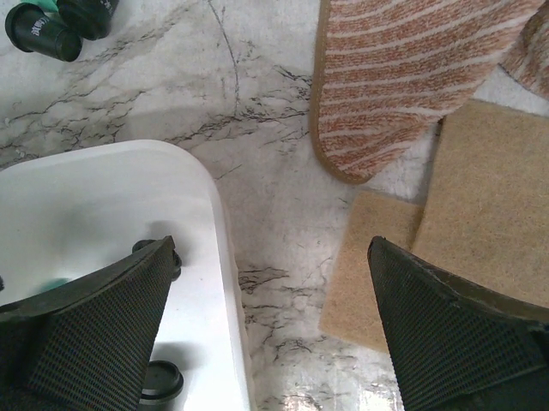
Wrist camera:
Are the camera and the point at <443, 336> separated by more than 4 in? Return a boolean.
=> false
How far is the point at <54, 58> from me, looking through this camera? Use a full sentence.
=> The point at <54, 58> appears at a camera distance of 27 cm.
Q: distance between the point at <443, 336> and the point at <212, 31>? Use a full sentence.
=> The vector from the point at <443, 336> to the point at <212, 31> has a length of 27 cm.
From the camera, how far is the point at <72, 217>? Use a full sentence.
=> The depth of the point at <72, 217> is 26 cm.
